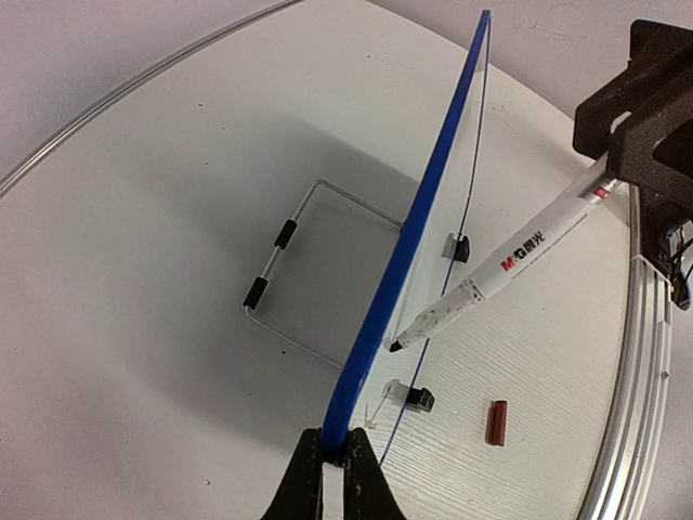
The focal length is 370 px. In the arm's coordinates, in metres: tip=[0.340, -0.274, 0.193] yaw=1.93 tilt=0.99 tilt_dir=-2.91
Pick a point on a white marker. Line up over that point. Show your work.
White marker: at (592, 186)
Where the gripper would land: (338, 440)
Error right in the picture ≈ 0.065 m
Error up in the picture ≈ 0.058 m
Picture right, in the arm's axes = (cos(yaw), sin(yaw)) = (cos(1.93), sin(1.93)) = (-0.352, 0.936)
Picture up, in the arm's axes = (-sin(yaw), cos(yaw)) = (-0.936, -0.352)
Move = error right × picture right + error up × picture up = 0.065 × (-0.352, 0.936) + 0.058 × (-0.936, -0.352) = (-0.077, 0.040) m
New position = tip + move = (0.340, -0.274) + (-0.077, 0.040) = (0.263, -0.234) m
Distance to move = √((-0.077)² + 0.040²) = 0.087 m
Lined up before the move (within 0.02 m)? 0.087 ≥ 0.02, so no
